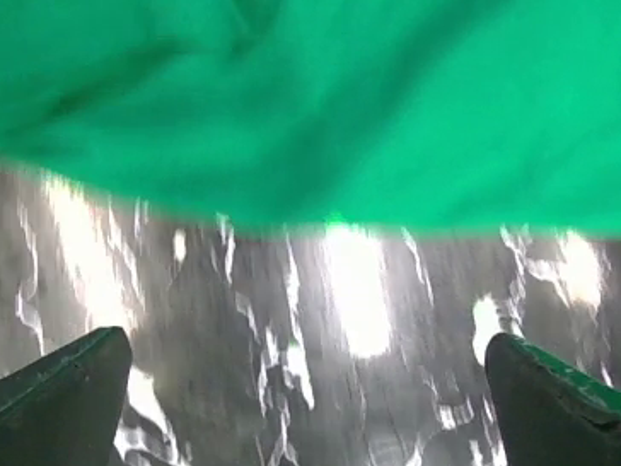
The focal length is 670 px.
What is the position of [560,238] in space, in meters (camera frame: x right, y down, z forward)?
(0.108, 0.002, 0.286)

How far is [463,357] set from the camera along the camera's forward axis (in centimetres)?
29.7

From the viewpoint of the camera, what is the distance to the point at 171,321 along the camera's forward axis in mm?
271

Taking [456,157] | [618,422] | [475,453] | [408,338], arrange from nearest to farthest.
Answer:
1. [618,422]
2. [456,157]
3. [408,338]
4. [475,453]

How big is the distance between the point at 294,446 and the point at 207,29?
18.1cm

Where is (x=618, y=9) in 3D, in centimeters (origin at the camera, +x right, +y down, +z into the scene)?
(11.4, -8.3, 24.8)

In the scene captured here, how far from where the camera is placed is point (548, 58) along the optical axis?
24.8cm

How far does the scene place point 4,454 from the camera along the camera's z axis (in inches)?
3.54

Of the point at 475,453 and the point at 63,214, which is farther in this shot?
the point at 475,453

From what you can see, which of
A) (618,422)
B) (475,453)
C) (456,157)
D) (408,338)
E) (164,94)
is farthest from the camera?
(475,453)

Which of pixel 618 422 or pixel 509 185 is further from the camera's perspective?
pixel 509 185

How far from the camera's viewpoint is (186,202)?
0.242 m

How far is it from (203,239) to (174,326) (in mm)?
39

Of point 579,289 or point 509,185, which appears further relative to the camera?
point 579,289

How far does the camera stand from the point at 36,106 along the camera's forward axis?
225mm

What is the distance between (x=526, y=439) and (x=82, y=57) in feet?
0.596

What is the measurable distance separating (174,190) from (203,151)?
18 millimetres

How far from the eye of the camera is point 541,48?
0.810 feet

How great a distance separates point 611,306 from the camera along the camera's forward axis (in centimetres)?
30.1

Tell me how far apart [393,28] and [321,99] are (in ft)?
0.117

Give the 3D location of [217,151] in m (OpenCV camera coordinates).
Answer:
(-0.033, -0.029, 0.240)

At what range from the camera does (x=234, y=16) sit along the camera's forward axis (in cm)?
23.2

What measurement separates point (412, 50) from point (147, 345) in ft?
0.511
